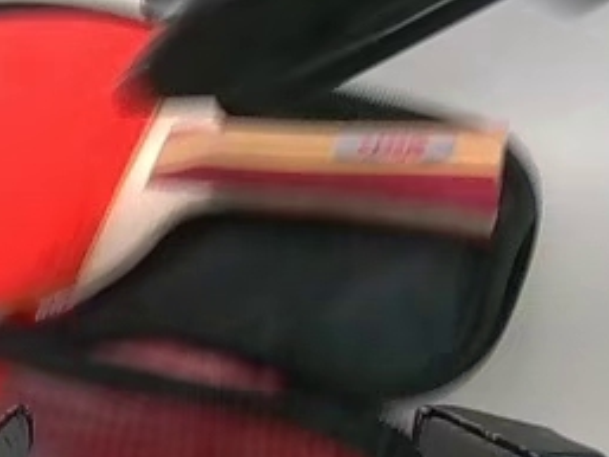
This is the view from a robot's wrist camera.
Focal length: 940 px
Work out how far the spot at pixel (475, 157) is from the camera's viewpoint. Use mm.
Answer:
Roughly 271mm from the viewpoint.
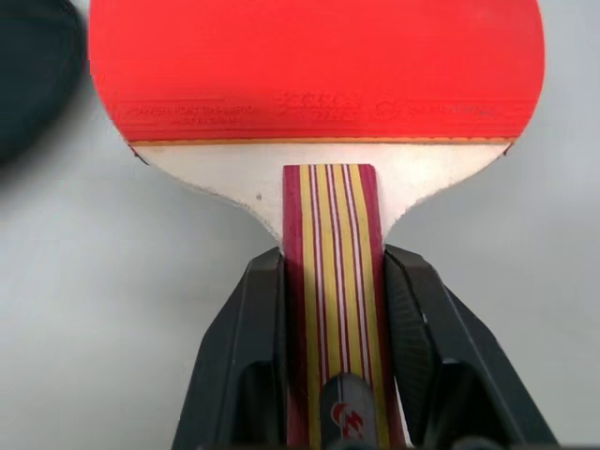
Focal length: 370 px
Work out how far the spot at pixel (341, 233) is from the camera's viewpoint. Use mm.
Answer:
Roughly 86mm from the viewpoint.
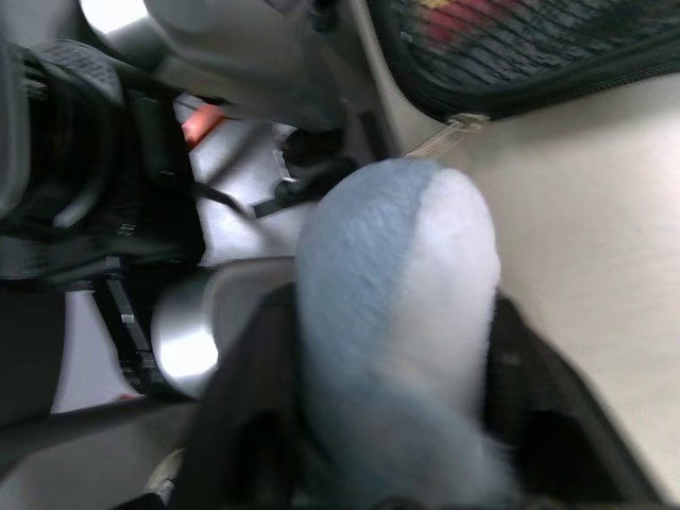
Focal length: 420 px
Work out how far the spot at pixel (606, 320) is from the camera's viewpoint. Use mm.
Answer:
Roughly 156mm from the viewpoint.
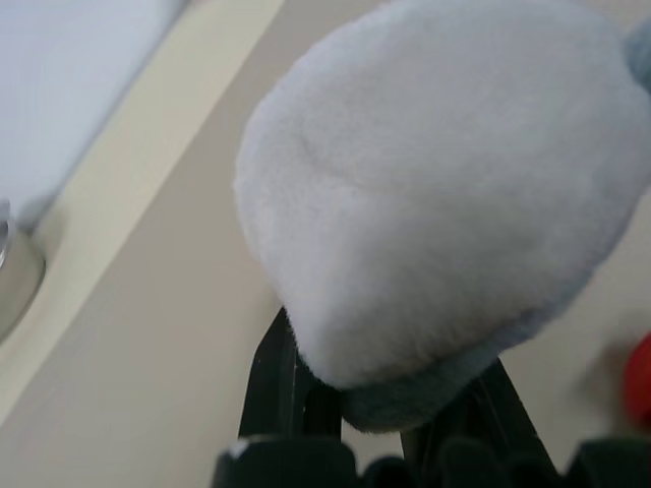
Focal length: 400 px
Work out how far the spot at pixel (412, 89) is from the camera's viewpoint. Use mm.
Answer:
Roughly 62mm from the viewpoint.
